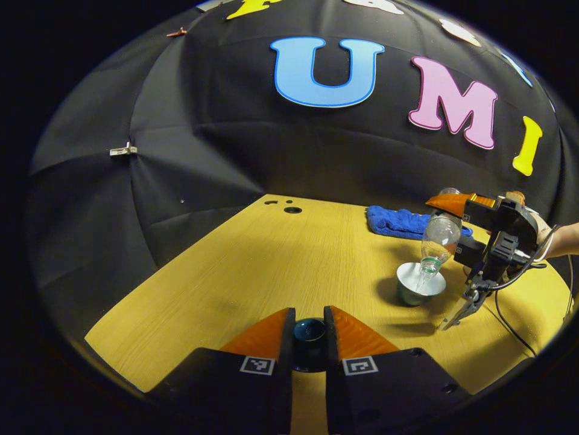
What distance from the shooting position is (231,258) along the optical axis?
0.32 metres

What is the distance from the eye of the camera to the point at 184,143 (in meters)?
0.54

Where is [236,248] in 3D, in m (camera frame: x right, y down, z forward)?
(-0.102, 0.067, 0.356)

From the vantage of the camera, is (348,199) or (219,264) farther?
(348,199)

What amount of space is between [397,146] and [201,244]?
0.58m

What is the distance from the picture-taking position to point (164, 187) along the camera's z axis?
0.54 meters

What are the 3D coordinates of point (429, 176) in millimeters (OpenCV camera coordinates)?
(437, -152, 482)

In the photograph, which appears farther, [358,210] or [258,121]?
[358,210]

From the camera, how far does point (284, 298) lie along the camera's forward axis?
238 millimetres

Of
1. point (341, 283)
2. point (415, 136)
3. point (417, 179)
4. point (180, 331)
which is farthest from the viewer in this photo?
point (417, 179)

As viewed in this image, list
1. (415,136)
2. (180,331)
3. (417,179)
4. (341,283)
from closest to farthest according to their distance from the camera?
(180,331) < (341,283) < (415,136) < (417,179)

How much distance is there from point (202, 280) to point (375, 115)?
23.44 inches

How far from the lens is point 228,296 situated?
23.1 centimetres

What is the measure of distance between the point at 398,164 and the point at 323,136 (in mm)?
243

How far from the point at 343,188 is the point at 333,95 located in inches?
13.12

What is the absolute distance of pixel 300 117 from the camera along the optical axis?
1.616 feet

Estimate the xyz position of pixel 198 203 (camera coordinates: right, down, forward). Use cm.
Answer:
(-32.9, -5.7, 64.4)

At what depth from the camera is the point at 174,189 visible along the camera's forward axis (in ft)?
1.88

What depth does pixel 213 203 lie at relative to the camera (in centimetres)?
66.6

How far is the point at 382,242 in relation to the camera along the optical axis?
0.40m

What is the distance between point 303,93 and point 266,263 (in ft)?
1.65

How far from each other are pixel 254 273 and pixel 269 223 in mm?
216
